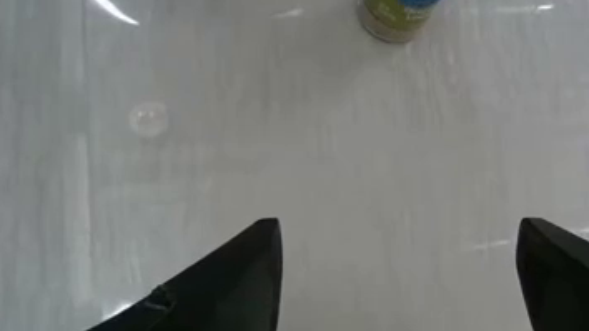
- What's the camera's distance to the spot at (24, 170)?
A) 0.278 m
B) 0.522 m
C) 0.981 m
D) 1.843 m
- A)
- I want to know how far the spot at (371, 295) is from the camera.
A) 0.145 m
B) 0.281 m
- B)
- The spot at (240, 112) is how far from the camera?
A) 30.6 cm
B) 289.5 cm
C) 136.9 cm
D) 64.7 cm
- A)
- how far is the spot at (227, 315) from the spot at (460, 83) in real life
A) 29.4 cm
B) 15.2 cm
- A)
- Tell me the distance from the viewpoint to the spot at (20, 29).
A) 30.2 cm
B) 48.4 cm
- A)
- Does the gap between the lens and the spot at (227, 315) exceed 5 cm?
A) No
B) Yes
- B)
